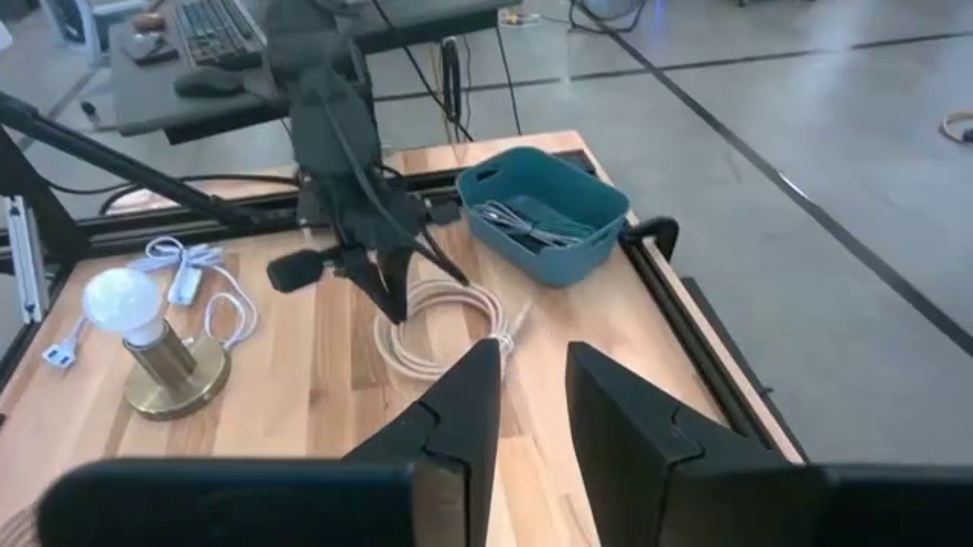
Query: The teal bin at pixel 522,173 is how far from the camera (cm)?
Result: Around 70.5 cm.
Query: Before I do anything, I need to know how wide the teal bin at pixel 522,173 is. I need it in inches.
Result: The teal bin at pixel 522,173: about 8.6 in.
